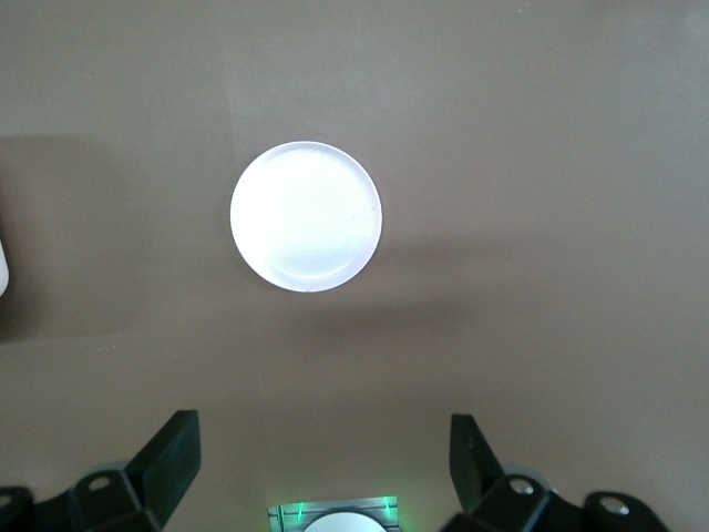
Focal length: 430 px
Query: Where along the depth axis is pixel <248, 235>, counting from the camera? Report lengths in millimetres. No need to be exact.
Result: about 539 mm
Query: Where along the depth axis is pixel <625, 132>, counting from the camera? Report lengths in millimetres. No need to be exact.
Result: about 525 mm
Query: Where along the depth axis is pixel <151, 224>, counting from the camera? Report lengths in millimetres. No need to be exact.
Result: about 541 mm
Query: Where along the depth axis is pixel <16, 227>, counting from the camera? Report lengths in millimetres. No need to be exact.
Result: about 539 mm
Query: Where along the depth axis is pixel <484, 143>, counting from the camera? Report lengths in millimetres. No need to be exact.
Result: about 526 mm
Query: Where along the depth axis is pixel <216, 367>, counting from the camera? Report lengths in millimetres. No need to be exact.
Result: about 588 mm
Query: Q: distance between pixel <216, 367> and pixel <484, 143>? Report lengths in millimetres. No need to be exact.
Result: about 459 mm
Query: I need to know: is pixel <689, 357> over 1000 mm from the camera?
Result: no
